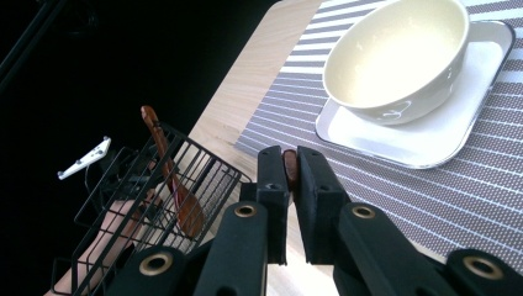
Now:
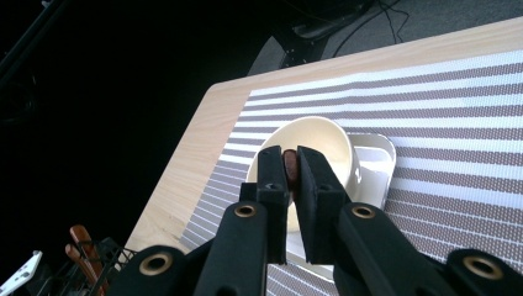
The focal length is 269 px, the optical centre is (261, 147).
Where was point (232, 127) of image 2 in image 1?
[297, 40]
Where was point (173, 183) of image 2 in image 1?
[228, 97]
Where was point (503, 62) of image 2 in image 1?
out of view
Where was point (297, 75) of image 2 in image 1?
out of view
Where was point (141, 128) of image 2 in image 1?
[191, 58]
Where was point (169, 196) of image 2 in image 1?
[224, 109]
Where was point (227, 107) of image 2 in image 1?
[292, 22]
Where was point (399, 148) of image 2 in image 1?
[515, 40]
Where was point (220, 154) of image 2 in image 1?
[281, 67]
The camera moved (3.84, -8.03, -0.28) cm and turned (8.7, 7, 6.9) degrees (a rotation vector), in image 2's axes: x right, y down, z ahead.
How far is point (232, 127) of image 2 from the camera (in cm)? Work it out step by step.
Match in image 1: (297, 40)
Lens distortion: small
Corrected for the turn = (297, 40) rotated by (-8.7, -7, -6.9) degrees = (253, 84)
Parallax in y = 84 − 127 = -43 px
Pixels from centre = 84 − 147 = -63 px
Depth = (focal length × move down − pixels from centre × move ahead) / parallax = (269 × (-8.03) − (-63) × (-0.28)) / (-43) = (-2160.07 − 17.64) / (-43) = -2177.71 / (-43) = 50.6 cm
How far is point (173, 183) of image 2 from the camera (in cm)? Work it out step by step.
Match in image 1: (228, 97)
Lens distortion: small
Corrected for the turn = (228, 97) rotated by (-8.7, -7, -6.9) degrees = (191, 144)
Parallax in y = 144 − 183 = -39 px
Pixels from centre = 144 − 147 = -3 px
Depth = (focal length × move down − pixels from centre × move ahead) / parallax = (269 × (-8.03) − (-3) × (-0.28)) / (-39) = (-2160.07 − 0.84) / (-39) = -2160.91 / (-39) = 55.4 cm
